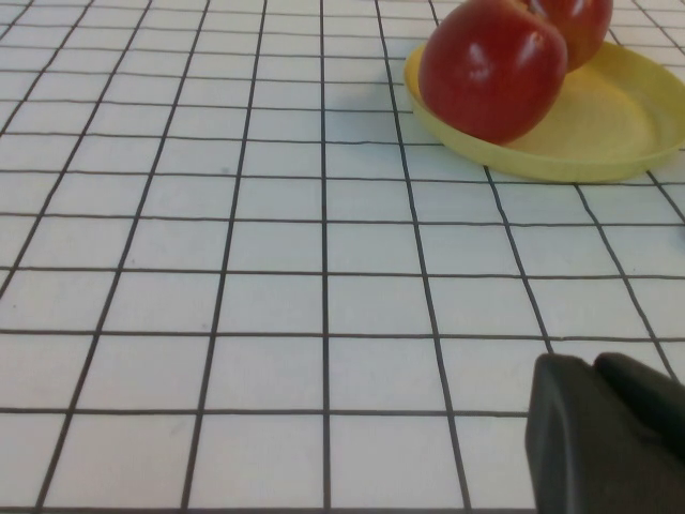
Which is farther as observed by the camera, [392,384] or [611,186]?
[611,186]

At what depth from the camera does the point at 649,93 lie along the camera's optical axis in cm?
43.1

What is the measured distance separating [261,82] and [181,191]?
13.1 centimetres

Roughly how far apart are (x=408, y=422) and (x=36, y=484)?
13.6 centimetres

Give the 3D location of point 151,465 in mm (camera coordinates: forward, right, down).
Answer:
(236, -68, 73)

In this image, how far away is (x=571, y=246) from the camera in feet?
1.078

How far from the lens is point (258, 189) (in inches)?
14.23

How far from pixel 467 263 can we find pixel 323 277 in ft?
0.234

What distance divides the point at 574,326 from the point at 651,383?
20.2 cm

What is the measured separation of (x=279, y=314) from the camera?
29.2cm

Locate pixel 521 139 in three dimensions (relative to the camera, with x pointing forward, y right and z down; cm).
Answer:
(39.5, 11.2, -7.7)

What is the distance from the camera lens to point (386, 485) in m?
0.232

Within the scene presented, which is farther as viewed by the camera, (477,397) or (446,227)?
(446,227)

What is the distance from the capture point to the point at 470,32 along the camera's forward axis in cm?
34.0

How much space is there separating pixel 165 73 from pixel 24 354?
0.255 metres

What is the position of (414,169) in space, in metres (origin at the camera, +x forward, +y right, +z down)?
(0.377, 0.045, -0.056)

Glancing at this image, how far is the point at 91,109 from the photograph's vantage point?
1.376 ft

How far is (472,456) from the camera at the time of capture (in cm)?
24.1

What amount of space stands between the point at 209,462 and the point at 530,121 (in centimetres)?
25.0

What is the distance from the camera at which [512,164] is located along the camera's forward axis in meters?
0.364

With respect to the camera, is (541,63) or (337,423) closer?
(337,423)
